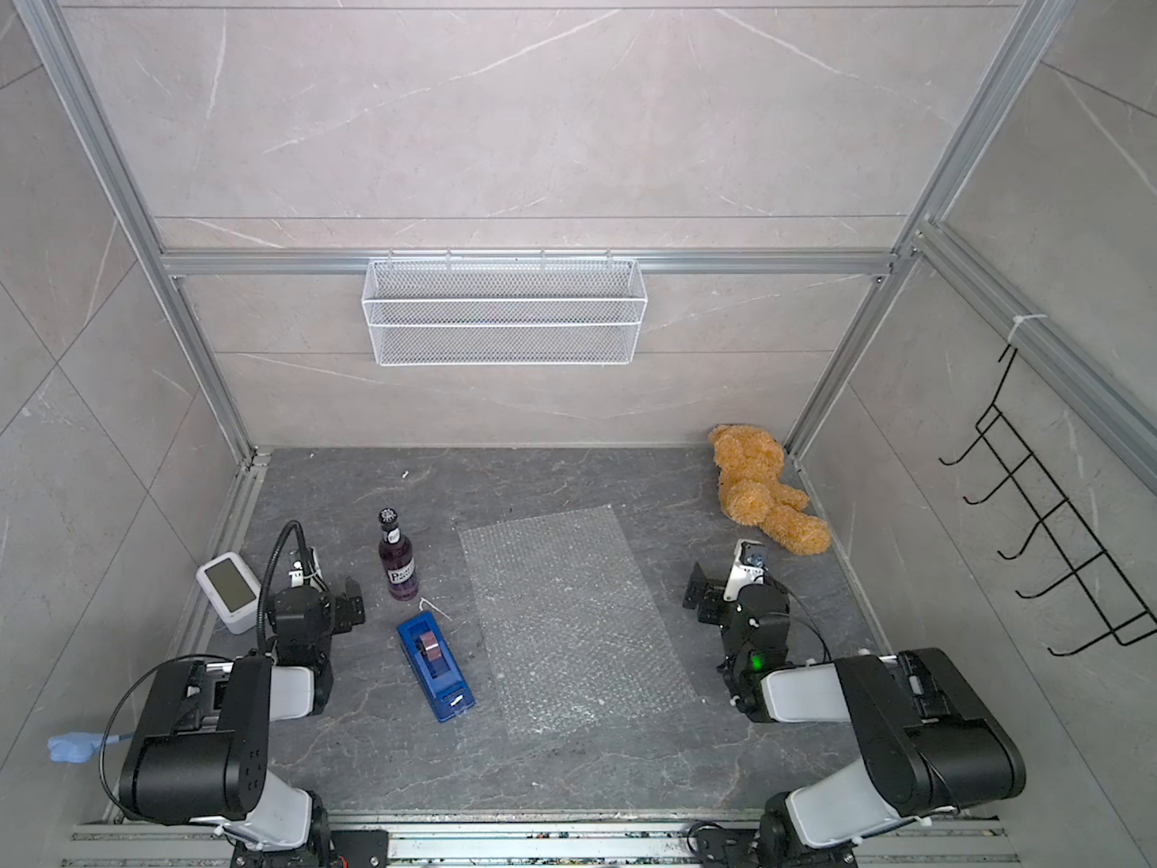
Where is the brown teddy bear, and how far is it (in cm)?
(755, 496), 94.9 cm
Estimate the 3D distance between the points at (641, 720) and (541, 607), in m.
0.235
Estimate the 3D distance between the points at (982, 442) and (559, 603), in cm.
64.9
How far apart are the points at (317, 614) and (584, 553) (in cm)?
50.7
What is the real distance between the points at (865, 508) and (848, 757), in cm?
47.9
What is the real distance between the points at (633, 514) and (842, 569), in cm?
40.8
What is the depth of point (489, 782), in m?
0.818
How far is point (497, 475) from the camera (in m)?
1.192
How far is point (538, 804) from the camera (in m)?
0.799
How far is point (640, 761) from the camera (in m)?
0.838
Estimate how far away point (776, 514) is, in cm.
103.5
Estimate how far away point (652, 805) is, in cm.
80.0
